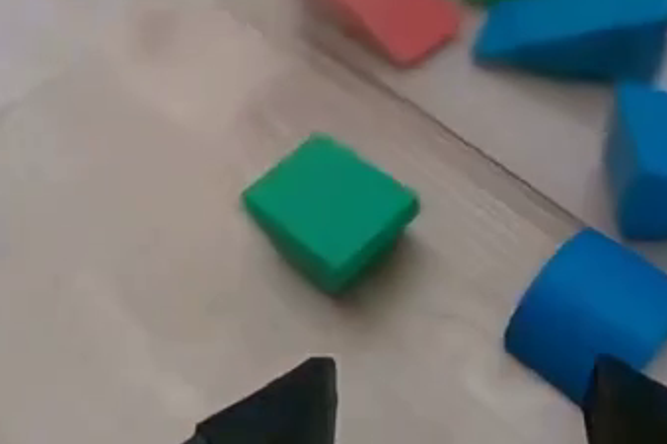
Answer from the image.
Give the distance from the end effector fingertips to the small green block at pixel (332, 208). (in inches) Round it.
About 3 inches
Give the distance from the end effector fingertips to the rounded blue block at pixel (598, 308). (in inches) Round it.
About 2 inches
